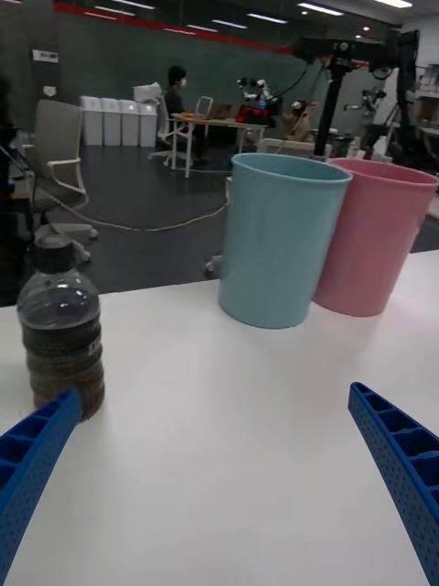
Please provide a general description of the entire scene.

A white tabletop holds a dark-capped bottle on the left and two bins, one light blue and one pink, on the right, with blue gripper fingers visible at the lower edges. Behind the table is a dark-floored indoor workspace with office chairs, white bins, desks and equipment. People are visible near the desks in the background.

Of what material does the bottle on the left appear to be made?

Clear plastic

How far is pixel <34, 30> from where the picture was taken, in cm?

About 514 cm.

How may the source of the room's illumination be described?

Bright overhead ceiling lights

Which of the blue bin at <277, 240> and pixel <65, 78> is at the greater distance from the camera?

Pixel <65, 78>.

